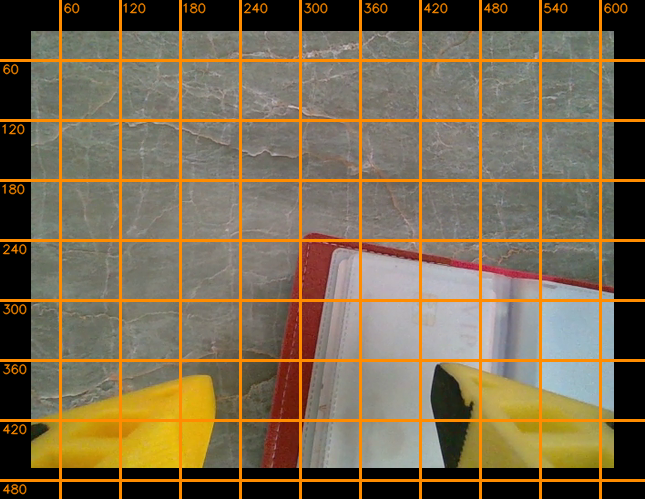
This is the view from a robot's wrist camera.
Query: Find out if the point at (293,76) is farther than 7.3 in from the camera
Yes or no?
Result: no
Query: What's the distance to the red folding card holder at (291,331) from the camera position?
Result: I'd say 5.1 in.
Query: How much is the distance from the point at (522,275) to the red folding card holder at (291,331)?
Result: Estimated: 3.7 in.
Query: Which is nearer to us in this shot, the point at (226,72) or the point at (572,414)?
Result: The point at (572,414) is closer.
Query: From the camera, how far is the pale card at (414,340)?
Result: 5.0 in.
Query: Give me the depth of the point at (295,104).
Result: Somewhere near 5.8 in.
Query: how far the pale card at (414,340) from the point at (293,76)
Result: I get 4.6 in.
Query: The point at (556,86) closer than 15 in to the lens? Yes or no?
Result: yes
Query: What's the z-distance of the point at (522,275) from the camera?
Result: 5.5 in, roughly.
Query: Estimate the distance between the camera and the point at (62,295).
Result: The depth is 5.2 in.
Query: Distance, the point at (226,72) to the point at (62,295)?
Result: That's roughly 4.2 in.
